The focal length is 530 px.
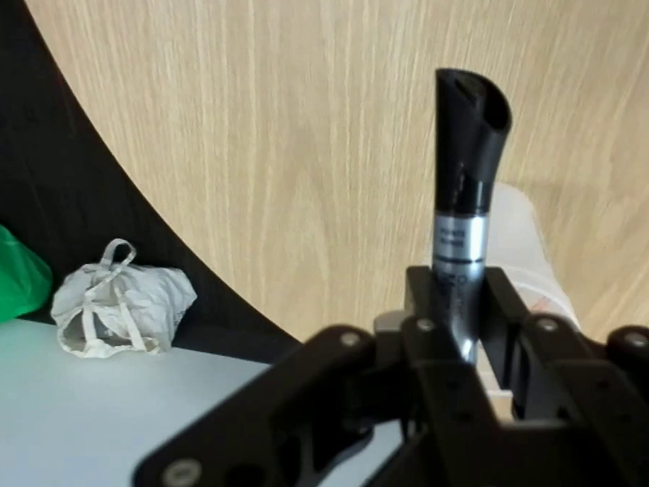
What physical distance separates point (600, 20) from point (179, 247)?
139.4 centimetres

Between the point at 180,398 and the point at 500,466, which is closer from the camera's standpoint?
the point at 500,466

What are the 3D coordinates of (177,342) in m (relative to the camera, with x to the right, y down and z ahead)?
(-0.452, 0.307, 1.682)

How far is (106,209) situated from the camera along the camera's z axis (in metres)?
1.508

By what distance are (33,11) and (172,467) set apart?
0.347m

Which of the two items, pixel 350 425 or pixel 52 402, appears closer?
pixel 350 425

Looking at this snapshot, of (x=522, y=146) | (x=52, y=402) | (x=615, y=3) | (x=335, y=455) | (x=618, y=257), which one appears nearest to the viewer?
(x=335, y=455)

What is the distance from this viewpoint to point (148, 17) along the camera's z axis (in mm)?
324

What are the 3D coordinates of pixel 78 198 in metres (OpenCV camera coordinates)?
(-0.668, -0.124, 1.498)

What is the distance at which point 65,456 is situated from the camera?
4.560ft

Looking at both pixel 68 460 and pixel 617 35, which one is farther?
pixel 68 460

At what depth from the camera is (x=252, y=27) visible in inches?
12.27

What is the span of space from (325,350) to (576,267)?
1.020 ft

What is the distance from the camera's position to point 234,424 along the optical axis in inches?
3.72

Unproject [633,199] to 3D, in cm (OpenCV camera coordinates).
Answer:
(19.8, -2.8, 32.9)

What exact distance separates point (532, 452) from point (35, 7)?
37.4 centimetres

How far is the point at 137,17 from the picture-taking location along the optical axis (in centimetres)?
32.6

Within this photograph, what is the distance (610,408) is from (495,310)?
0.054 m

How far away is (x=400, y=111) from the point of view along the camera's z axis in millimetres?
323

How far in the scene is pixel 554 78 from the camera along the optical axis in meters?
0.293

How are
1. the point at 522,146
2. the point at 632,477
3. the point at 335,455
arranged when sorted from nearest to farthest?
1. the point at 632,477
2. the point at 335,455
3. the point at 522,146

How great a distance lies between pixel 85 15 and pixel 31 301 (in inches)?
59.97

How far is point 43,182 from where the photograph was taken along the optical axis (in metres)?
1.484
